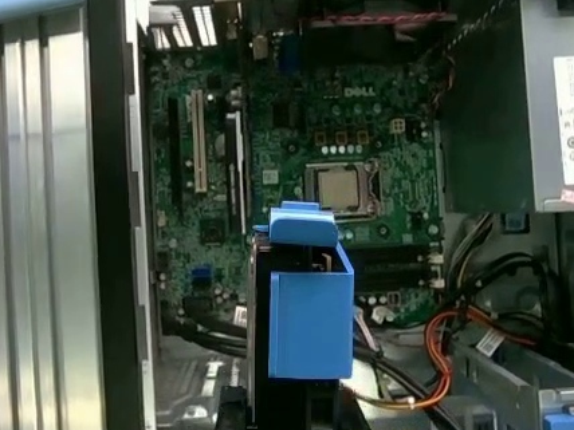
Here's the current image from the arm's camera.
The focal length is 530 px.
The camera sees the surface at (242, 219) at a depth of 38 cm.
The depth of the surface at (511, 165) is 35 cm.
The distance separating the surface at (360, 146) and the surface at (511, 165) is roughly 13 cm.
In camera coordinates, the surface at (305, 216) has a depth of 13 cm.
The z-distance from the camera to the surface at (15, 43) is 45 cm.
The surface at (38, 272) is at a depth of 46 cm.
